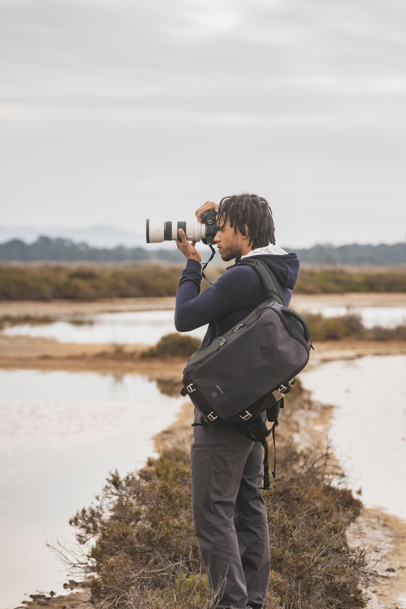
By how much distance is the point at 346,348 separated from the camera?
33.7m

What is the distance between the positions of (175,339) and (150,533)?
22.5m

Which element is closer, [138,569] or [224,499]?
[224,499]

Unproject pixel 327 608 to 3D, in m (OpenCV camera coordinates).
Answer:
(0.69, 1.69, 6.75)

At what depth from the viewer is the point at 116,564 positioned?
21.5 feet

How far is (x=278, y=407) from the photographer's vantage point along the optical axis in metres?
5.64

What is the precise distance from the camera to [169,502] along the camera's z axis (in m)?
7.82

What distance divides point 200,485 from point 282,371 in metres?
0.62

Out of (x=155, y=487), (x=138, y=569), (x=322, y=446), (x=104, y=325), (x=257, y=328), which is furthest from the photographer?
(x=104, y=325)

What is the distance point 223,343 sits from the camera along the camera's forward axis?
494 cm

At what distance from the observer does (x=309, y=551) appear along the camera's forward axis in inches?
286

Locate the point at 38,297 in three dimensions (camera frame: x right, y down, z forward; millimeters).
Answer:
(-8725, -348, 64562)

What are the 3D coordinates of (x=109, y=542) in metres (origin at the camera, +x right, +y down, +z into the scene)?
(-0.56, 1.41, 7.24)

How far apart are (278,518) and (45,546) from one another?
2478 millimetres

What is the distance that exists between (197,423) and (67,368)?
2147cm

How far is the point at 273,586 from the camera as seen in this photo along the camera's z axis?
6.16m

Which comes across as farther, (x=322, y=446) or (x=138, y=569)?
(x=322, y=446)

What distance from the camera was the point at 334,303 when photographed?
66687 millimetres

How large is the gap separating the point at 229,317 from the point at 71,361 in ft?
75.7

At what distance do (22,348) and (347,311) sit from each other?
13488mm

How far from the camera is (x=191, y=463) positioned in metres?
5.16

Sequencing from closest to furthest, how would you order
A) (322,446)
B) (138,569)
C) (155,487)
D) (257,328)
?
(257,328) → (138,569) → (155,487) → (322,446)

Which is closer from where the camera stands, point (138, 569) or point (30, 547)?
point (138, 569)
